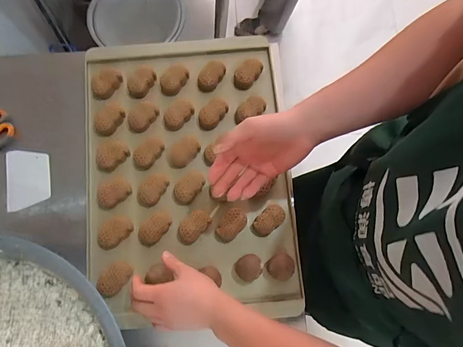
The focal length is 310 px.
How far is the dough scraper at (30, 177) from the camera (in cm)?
64.9
